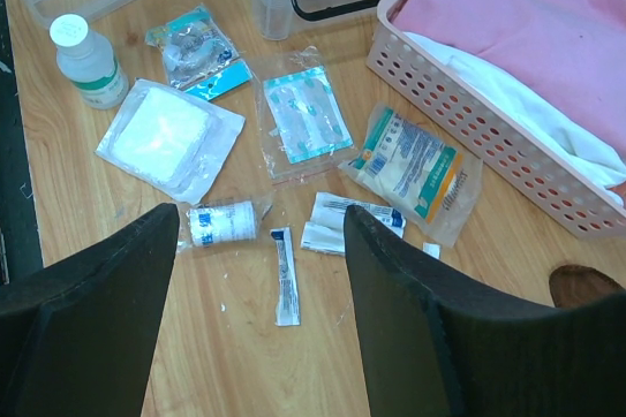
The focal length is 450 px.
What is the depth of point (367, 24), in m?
0.477
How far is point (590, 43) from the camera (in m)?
0.389
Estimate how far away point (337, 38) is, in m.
0.469
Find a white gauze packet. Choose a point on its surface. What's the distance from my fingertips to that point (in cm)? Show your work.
Where the fingertips would meet: at (259, 216), depth ≈ 14.9 cm
White gauze packet: at (168, 137), depth ≈ 40.6 cm
Forward = object depth − fingertip depth = 40.6 − 14.9 = 25.7 cm
Right of the fingertips ≈ -9.3 cm
Down from the fingertips ≈ -3.7 cm
Straight-line distance = √(forward² + right² + down²) = √(25.7² + (-9.3)² + (-3.7)²) = 27.6 cm
